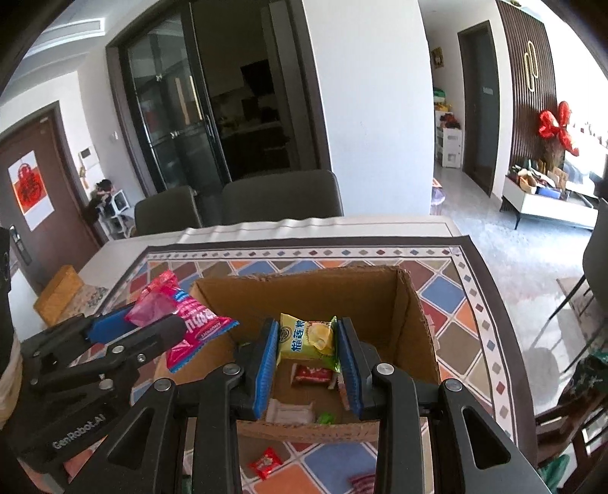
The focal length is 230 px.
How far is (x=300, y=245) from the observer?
1.764ft

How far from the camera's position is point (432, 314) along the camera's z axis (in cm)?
33.1

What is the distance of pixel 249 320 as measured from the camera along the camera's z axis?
28.5cm

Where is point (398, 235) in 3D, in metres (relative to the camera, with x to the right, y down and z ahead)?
(0.209, -0.059, 0.506)

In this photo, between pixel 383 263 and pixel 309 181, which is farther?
pixel 309 181

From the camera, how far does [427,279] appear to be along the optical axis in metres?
0.390

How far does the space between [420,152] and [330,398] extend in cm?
128.3

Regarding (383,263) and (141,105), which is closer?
(383,263)

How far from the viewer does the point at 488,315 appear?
0.297 meters

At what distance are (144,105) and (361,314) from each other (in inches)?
80.56

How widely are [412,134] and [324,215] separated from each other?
2.801 feet

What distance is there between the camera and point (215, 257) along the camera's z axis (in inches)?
22.01

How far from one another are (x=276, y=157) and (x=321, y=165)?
212.3 cm

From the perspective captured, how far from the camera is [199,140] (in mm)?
1364

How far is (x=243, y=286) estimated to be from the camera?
0.245 metres

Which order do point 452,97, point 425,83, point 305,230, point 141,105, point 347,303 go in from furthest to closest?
point 452,97 > point 141,105 > point 425,83 > point 305,230 > point 347,303

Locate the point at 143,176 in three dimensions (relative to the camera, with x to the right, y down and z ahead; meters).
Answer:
(-1.356, -0.704, 1.494)

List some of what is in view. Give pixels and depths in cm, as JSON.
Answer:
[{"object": "yellow-green snack packet", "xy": [308, 336], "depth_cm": 11.2}, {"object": "open cardboard box", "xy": [414, 304], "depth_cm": 18.9}]
